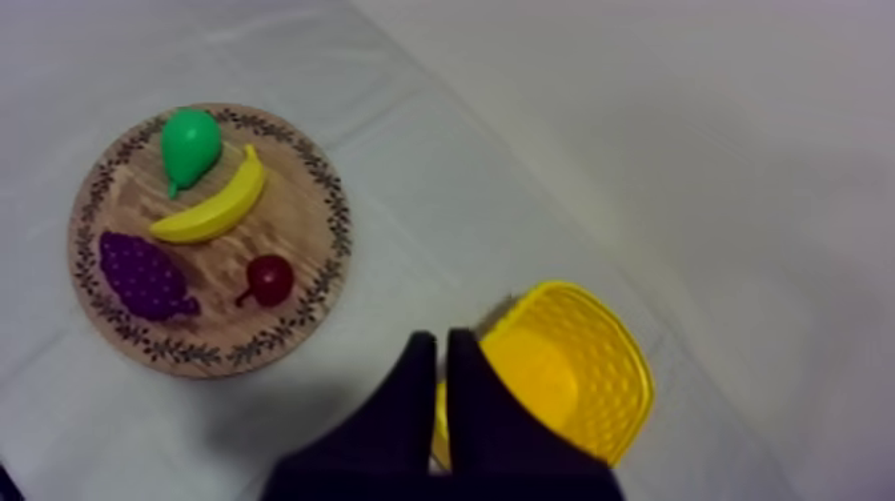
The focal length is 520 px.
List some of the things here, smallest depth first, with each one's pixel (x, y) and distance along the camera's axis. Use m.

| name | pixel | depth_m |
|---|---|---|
| purple toy grape bunch | [145, 280] | 0.400 |
| red toy cherry | [271, 277] | 0.454 |
| green toy pear | [191, 141] | 0.459 |
| yellow toy banana | [219, 213] | 0.462 |
| round wooden plate | [301, 215] | 0.526 |
| yellow plastic basket | [568, 359] | 0.578 |

